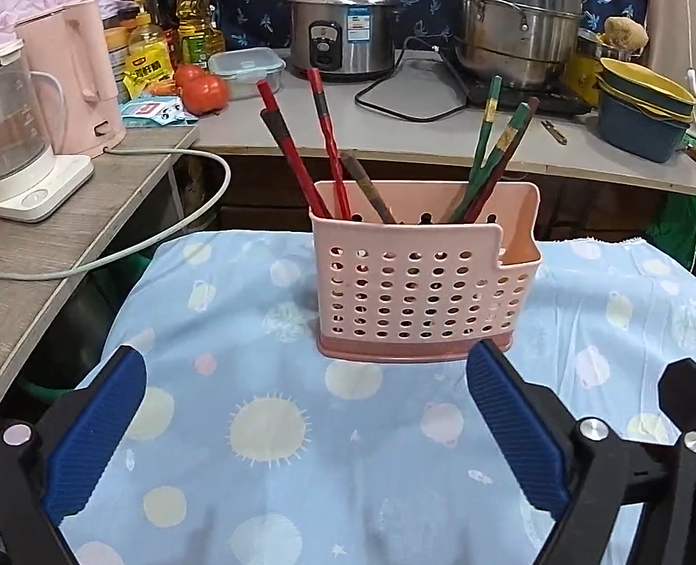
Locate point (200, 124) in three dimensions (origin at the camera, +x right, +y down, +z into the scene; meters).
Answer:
(-0.262, -0.280, 0.669)

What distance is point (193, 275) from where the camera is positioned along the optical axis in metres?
0.422

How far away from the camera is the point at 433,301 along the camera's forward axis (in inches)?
12.88

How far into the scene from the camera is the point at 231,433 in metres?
0.312

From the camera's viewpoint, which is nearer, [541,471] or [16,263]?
[541,471]

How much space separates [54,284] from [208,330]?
0.166m

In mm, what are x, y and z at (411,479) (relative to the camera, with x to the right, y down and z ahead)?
(50, 151, 289)

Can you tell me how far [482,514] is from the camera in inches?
10.45

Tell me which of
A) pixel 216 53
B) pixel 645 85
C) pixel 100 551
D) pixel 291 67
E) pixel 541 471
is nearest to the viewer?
pixel 541 471

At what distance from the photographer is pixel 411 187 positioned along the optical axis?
330mm

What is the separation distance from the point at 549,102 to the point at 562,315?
0.533 metres

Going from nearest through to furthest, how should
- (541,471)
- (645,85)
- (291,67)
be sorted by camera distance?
1. (541,471)
2. (645,85)
3. (291,67)

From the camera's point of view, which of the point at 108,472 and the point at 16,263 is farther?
the point at 16,263

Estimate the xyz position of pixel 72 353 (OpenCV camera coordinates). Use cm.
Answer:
(-41.4, 12.4, 52.8)

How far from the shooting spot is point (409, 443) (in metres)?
0.311

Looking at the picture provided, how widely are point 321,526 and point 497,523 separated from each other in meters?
0.129

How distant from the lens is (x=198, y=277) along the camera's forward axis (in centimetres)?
41.7

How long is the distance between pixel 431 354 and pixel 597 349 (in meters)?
0.178

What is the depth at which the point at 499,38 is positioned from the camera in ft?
2.129

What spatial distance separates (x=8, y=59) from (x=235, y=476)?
20.22 inches

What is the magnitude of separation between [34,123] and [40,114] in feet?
0.116

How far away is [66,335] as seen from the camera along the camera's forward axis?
0.510m

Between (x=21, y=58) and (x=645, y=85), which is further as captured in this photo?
(x=645, y=85)
